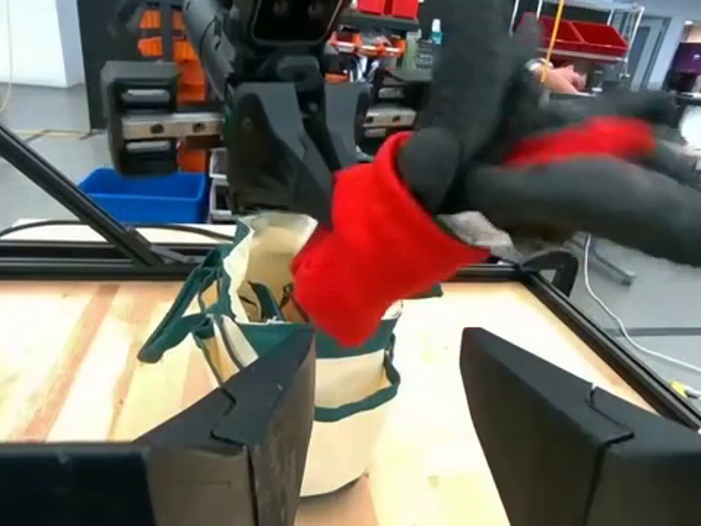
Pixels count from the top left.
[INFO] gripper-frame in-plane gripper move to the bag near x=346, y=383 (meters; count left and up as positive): (0.008, -0.095)
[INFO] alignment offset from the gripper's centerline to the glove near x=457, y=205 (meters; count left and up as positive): (-0.030, 0.018)
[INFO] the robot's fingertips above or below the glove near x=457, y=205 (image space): below
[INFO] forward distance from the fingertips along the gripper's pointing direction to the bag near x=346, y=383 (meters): 0.123
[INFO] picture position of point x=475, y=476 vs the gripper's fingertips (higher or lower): lower
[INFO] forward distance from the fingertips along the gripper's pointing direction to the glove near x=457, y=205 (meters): 0.066
